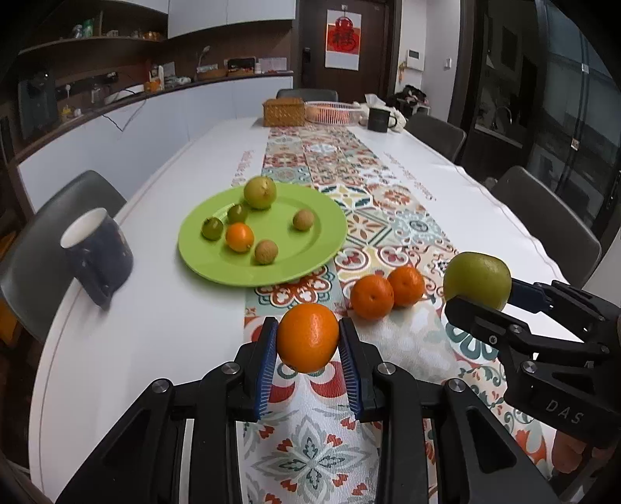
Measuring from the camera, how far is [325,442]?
0.463ft

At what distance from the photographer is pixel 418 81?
1.644 metres

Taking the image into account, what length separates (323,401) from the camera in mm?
166

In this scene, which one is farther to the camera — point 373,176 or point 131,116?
point 131,116

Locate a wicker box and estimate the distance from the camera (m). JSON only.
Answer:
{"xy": [283, 111], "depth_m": 0.758}

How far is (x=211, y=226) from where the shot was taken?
0.914 feet

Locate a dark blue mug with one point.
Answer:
[99, 252]

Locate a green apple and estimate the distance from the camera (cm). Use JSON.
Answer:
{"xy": [259, 192], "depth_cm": 31.6}

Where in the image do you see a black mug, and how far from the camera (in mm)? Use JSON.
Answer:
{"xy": [379, 119], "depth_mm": 779}

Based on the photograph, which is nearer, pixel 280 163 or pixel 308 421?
pixel 308 421

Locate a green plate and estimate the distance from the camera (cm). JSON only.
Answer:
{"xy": [311, 248], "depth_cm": 27.4}

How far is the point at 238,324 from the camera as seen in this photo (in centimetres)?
21.5

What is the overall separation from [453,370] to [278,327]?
0.182 meters

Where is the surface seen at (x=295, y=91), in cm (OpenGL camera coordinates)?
(-7.1, 100.3, -112.8)

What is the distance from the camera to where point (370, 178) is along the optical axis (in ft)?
1.512

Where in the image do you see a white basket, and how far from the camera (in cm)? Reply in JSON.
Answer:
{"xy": [332, 113], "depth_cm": 80.5}

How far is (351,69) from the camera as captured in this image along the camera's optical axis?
1.730 meters

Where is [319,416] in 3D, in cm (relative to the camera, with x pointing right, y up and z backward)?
(0.9, -11.8, -15.7)

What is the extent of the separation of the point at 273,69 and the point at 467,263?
221.9cm

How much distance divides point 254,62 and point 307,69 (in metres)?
0.543

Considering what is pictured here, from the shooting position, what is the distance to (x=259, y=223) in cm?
32.2

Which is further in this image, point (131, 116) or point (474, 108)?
point (474, 108)

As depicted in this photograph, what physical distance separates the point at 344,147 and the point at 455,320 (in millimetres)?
607
